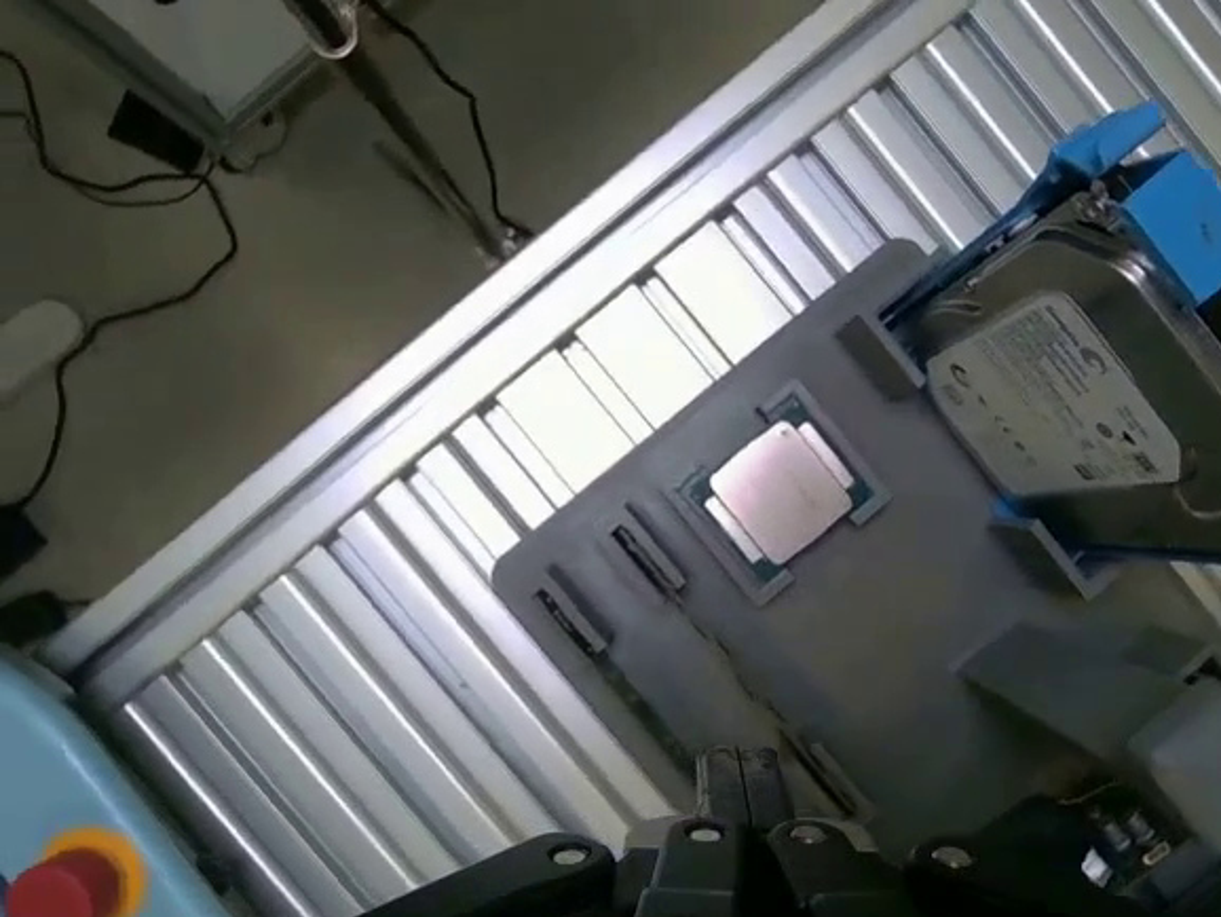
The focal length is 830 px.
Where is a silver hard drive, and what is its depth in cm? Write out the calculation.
Location: (1078, 413)
Opposite edges: (987, 259), (1220, 554)
Apparent size = sqrt((1220 - 987)^2 + (554 - 259)^2) = 376 px
True size: about 9.9 cm
Distance from the camera = focal length * true size / apparent size = 830 * 9.9 / 376 = 21.9 cm
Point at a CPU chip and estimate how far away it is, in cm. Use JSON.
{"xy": [786, 489], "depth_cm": 30.2}
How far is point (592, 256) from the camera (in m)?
0.323
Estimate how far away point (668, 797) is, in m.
0.325
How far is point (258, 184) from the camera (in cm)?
119.6
